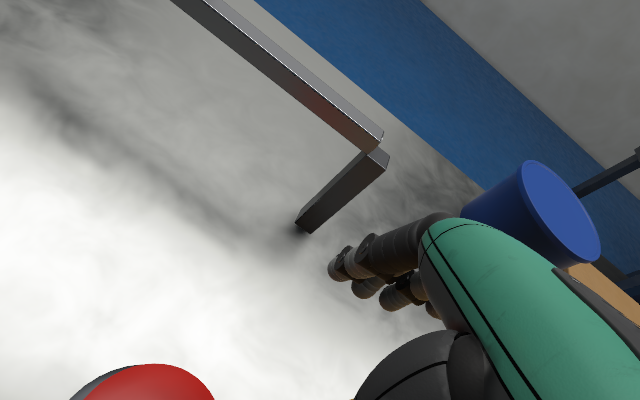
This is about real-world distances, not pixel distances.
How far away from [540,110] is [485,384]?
4779mm

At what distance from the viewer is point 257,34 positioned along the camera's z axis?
0.338 m

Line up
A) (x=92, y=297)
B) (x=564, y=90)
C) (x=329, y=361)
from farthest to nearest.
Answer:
(x=564, y=90)
(x=329, y=361)
(x=92, y=297)

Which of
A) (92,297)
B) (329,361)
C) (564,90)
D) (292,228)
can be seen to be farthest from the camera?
(564,90)

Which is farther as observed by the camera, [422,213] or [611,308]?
[422,213]

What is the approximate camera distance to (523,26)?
12.358ft

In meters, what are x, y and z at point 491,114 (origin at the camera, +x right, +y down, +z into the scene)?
(1.411, -0.703, 3.392)

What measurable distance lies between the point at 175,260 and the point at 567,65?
447.3 cm

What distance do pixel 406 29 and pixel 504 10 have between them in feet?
3.635

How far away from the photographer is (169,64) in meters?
0.477

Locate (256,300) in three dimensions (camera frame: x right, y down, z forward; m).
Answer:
(-0.059, 0.094, 0.384)

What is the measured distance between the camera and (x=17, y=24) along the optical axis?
1.293 ft

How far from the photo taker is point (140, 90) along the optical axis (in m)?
0.435

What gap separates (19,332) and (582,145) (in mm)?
5046

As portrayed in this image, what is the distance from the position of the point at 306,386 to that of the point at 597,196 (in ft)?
14.113

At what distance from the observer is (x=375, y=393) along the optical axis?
0.099 metres

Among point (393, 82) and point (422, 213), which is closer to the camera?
point (422, 213)

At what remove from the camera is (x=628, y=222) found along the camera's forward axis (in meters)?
3.919

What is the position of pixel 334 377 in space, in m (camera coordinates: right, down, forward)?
(0.014, 0.167, 0.388)

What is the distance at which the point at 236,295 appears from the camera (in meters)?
0.375

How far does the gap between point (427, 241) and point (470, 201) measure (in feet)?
2.008

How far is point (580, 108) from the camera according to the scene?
4.083m

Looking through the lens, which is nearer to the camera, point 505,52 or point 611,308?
point 611,308
